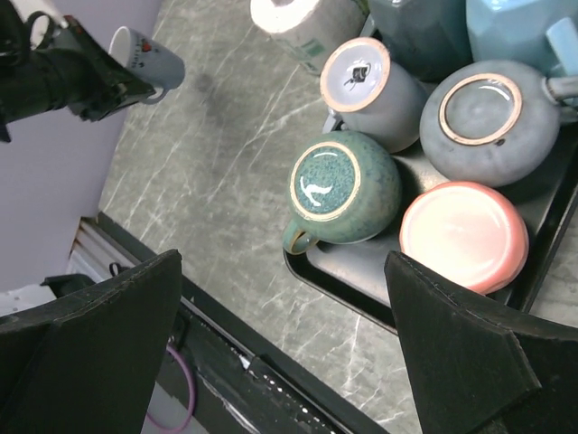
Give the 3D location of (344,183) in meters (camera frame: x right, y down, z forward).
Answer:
(0.043, -0.027, 0.310)

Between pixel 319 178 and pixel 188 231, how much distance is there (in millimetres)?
295

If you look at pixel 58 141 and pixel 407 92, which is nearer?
pixel 407 92

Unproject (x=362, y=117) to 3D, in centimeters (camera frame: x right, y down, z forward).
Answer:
(6.0, -8.7, 31.8)

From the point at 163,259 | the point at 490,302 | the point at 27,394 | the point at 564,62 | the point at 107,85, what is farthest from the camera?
the point at 107,85

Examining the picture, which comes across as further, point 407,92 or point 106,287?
point 407,92

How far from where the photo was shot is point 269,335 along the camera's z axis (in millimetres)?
437

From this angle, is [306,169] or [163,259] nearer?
[163,259]

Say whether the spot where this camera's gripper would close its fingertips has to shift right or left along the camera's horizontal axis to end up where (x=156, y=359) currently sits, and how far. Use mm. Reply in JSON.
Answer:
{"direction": "left", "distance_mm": 43}

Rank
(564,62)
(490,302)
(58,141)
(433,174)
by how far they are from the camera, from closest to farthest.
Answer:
(490,302) → (564,62) → (433,174) → (58,141)

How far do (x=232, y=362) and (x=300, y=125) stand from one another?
0.32 meters

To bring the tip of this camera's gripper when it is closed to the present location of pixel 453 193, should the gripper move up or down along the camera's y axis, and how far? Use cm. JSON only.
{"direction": "up", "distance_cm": 3.4}

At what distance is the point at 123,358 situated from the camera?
0.10m

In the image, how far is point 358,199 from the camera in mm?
300

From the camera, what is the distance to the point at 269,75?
490 millimetres

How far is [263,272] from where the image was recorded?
45.5 centimetres

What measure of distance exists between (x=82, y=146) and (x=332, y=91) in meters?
0.57

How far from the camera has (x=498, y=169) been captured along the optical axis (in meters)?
0.25

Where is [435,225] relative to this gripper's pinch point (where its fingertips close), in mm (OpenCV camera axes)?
(107, -11, 108)

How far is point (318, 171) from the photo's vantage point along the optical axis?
1.073 feet

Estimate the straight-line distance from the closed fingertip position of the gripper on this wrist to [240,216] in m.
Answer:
0.35

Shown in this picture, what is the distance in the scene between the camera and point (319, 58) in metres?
0.40

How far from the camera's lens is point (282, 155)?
18.11 inches

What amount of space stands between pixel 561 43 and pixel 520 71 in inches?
1.20

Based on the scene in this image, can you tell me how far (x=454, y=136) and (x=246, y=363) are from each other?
1.184 feet

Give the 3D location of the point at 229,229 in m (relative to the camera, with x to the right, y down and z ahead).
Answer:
(-0.092, 0.020, 0.497)

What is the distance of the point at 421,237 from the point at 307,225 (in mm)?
105
